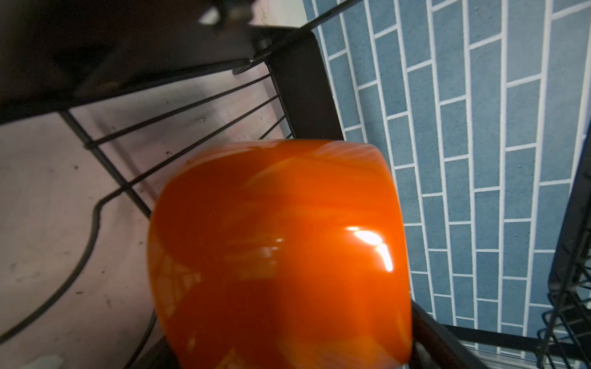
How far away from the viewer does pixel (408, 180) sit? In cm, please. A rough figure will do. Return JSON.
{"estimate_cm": 42}
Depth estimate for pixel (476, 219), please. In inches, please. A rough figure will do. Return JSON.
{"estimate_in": 15}
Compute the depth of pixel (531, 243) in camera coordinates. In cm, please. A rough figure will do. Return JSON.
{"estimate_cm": 37}
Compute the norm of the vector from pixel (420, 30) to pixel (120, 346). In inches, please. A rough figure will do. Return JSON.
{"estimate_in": 18}
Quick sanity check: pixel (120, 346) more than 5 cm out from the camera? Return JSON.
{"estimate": true}
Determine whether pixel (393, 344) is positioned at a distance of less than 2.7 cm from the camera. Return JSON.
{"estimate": false}
